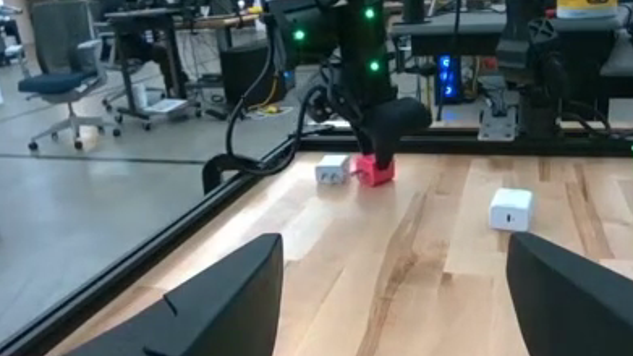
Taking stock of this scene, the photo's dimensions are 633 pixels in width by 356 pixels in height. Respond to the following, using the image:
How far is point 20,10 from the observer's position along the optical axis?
17.473 feet

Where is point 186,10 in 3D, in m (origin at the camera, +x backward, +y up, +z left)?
(-4.068, 1.293, 0.990)

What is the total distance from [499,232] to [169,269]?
32.4 centimetres

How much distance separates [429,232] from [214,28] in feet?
13.502

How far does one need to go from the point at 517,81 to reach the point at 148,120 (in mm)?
4444

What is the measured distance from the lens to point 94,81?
3675 millimetres

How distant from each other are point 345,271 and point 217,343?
16.37 inches

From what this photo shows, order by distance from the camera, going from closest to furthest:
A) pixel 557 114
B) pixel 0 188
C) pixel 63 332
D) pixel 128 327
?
pixel 128 327
pixel 63 332
pixel 557 114
pixel 0 188

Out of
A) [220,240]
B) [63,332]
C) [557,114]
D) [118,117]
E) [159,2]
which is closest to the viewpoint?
[63,332]

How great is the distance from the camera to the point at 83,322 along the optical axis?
1.438 feet

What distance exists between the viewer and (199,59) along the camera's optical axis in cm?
482.7

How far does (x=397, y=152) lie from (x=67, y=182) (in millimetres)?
3206

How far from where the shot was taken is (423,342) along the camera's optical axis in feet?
1.228

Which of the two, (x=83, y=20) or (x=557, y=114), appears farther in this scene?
(x=83, y=20)

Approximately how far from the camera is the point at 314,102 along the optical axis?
58.9 cm

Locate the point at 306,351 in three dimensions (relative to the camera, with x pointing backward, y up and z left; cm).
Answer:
(-37.8, -12.4, 0.6)

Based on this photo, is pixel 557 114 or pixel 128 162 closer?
pixel 557 114

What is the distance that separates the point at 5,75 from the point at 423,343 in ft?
21.342

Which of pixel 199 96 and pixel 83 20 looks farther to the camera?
pixel 199 96

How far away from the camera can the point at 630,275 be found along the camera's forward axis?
1.374 ft

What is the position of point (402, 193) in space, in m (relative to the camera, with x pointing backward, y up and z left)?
(-0.632, -0.018, -0.105)

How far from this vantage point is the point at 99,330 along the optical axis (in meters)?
0.429

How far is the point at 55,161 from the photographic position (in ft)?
12.864
